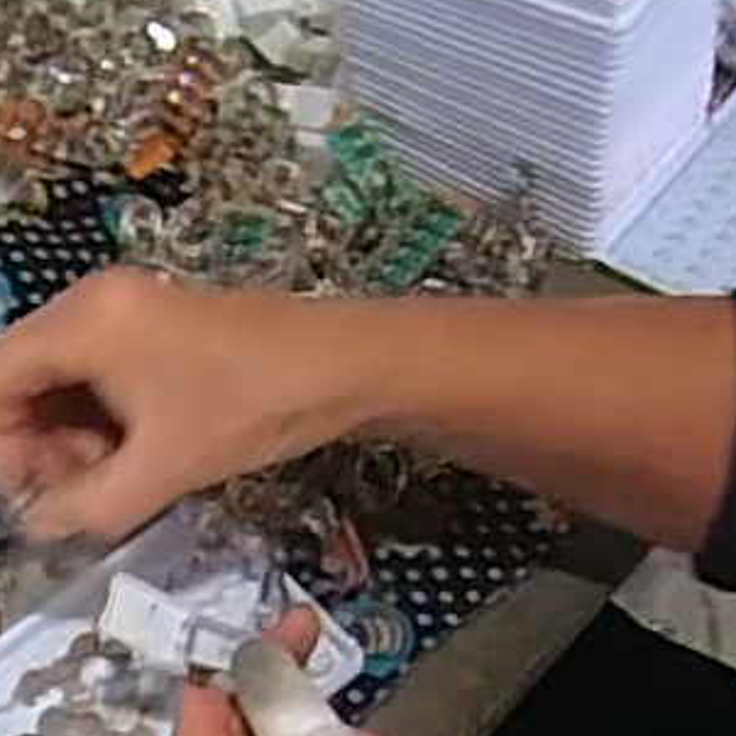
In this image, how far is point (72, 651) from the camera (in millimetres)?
497

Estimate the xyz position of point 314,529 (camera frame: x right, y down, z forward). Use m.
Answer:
(-0.019, 0.056, 0.500)

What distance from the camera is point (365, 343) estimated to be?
0.431 metres

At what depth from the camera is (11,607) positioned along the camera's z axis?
0.514 m

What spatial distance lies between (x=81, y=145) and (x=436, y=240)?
156 millimetres

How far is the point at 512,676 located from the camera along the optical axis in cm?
51.1

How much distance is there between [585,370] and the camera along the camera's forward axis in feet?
1.466

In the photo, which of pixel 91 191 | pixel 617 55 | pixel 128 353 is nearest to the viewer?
pixel 128 353

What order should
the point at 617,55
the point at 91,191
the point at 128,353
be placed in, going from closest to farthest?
the point at 128,353 < the point at 617,55 < the point at 91,191

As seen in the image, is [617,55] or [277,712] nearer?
[277,712]

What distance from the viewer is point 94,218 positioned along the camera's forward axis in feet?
1.990

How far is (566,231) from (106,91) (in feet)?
0.673

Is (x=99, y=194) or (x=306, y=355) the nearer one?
(x=306, y=355)

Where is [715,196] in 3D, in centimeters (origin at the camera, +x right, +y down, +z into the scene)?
(14.9, -7.4, 63.7)

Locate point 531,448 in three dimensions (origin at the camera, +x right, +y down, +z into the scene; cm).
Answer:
(5.0, 2.5, 45.2)

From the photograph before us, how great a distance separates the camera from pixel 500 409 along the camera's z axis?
44.1cm

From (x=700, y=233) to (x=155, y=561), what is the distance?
272 millimetres

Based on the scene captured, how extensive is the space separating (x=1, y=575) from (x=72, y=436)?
0.099 metres

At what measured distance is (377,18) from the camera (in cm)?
59.9

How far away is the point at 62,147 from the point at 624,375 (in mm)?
277

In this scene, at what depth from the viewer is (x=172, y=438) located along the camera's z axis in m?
0.414

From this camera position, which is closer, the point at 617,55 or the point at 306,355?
the point at 306,355

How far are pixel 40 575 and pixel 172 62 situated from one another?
0.240 m
